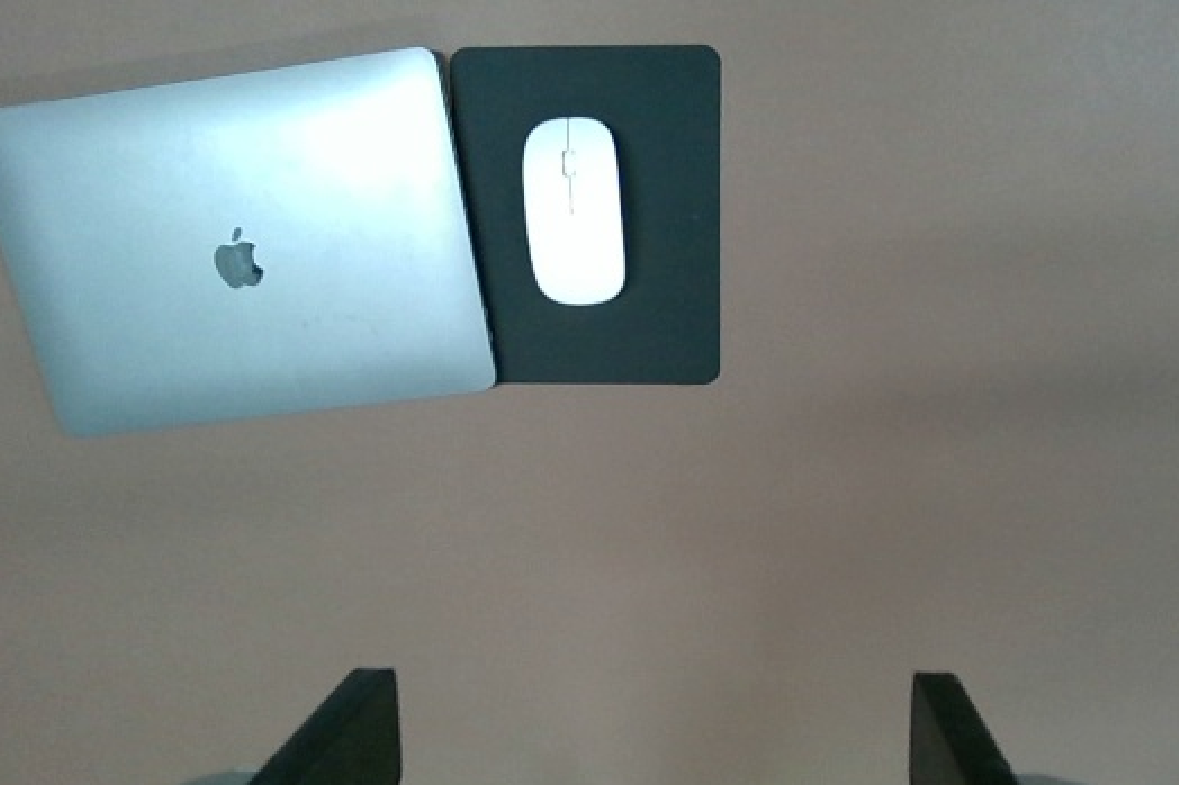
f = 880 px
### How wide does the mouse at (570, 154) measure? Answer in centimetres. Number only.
5.9

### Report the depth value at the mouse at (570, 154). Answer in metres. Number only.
0.529

